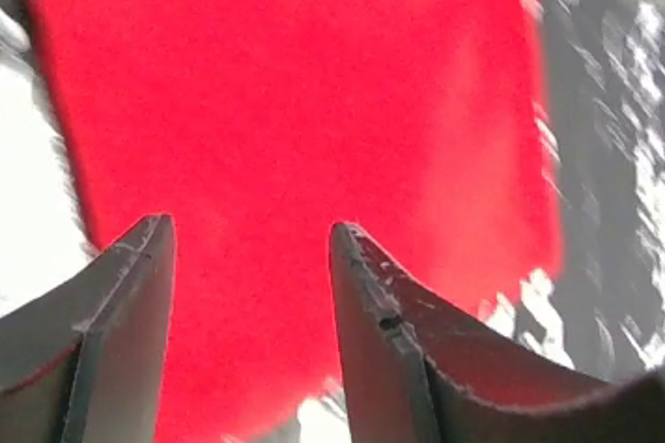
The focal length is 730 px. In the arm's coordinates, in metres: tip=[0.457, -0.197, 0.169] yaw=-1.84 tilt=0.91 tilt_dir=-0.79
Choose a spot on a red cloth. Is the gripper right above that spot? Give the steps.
Red cloth: at (264, 88)
Going straight down, the gripper lands at: (39, 151)
Gap right in the image ≈ 0.087 m
Gap up in the image ≈ 0.024 m
Image right, in the arm's axes = (cos(yaw), sin(yaw)) = (cos(-1.84), sin(-1.84)) = (-0.266, -0.964)
Image up, in the arm's axes = (-sin(yaw), cos(yaw)) = (0.964, -0.266)
Move = gap right × image right + gap up × image up = 0.087 × (-0.266, -0.964) + 0.024 × (0.964, -0.266) = (0.000, -0.090) m
New position = tip + move = (0.457, -0.197) + (0.000, -0.090) = (0.457, -0.287) m
Distance to move = √(0.000² + (-0.090)²) = 0.090 m
Lined up (within 0.02 m)? 0.090 ≥ 0.02, so no
